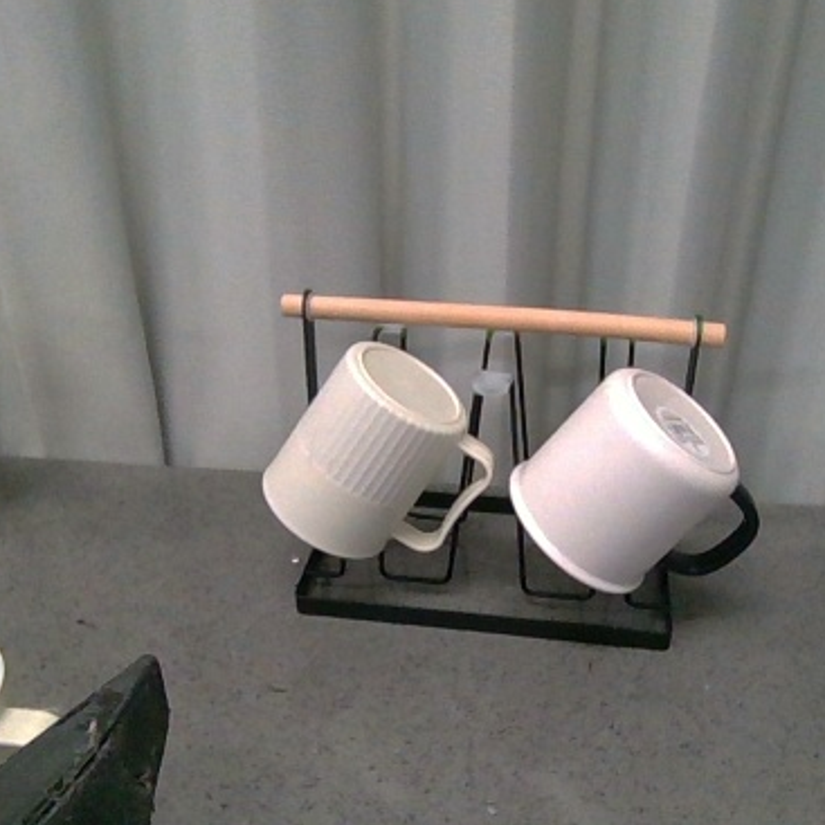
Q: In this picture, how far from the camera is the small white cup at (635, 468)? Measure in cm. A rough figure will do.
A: 44cm.
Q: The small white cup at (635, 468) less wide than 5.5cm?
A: No.
